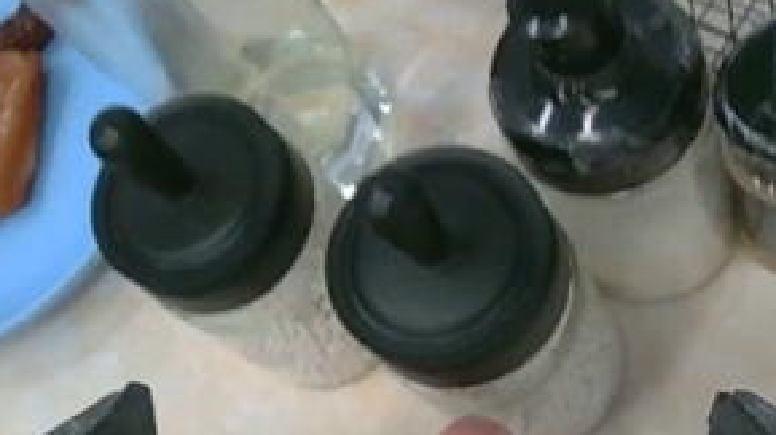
If you had to point to where the black-lidded jar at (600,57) is, would you point right or left of centre? Right.
After the wrist spins the camera 360 degrees about its viewing axis, where does the black-lidded jar appear, right or left? Right.
